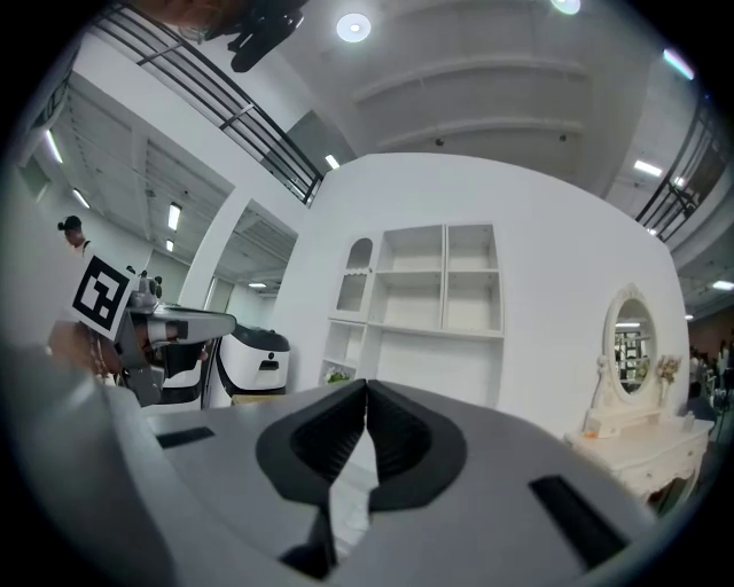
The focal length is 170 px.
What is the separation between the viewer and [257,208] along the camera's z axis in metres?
1.721

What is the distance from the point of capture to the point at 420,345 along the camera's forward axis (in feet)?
3.359

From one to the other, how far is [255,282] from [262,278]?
0.674 meters

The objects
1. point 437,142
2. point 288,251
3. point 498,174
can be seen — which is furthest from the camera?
point 437,142

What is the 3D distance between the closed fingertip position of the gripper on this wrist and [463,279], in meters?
0.947

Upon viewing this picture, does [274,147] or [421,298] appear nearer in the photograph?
[421,298]

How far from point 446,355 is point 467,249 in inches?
28.18

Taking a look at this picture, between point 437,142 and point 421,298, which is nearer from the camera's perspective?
point 421,298

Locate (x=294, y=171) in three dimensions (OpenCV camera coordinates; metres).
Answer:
(-1.147, -1.897, 2.189)

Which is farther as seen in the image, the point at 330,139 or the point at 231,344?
the point at 330,139

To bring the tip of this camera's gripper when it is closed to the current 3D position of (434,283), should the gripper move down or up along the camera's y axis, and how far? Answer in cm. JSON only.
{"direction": "up", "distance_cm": 12.4}

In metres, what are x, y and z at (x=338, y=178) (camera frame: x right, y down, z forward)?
(-0.444, -1.717, 2.232)

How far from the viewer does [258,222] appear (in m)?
2.126

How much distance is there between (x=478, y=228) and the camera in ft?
2.849

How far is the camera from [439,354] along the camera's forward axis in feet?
3.119

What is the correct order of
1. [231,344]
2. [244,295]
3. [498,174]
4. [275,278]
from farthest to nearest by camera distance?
[244,295], [275,278], [498,174], [231,344]

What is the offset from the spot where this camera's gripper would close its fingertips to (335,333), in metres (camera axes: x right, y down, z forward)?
(-0.219, 0.202, 1.026)

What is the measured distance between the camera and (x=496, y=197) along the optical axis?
3.462 ft

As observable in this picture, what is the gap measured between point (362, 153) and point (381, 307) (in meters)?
4.359

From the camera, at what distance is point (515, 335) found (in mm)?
764

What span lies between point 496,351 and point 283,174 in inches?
121.68

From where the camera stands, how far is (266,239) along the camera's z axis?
2543 millimetres

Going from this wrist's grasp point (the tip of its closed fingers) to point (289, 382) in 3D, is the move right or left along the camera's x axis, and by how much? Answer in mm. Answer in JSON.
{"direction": "left", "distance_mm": 732}

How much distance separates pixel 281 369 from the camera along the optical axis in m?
1.196

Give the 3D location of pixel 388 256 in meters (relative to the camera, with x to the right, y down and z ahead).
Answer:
(0.135, -0.276, 1.201)

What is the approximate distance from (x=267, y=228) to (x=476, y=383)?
293.8 centimetres

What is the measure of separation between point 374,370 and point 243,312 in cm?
649.8
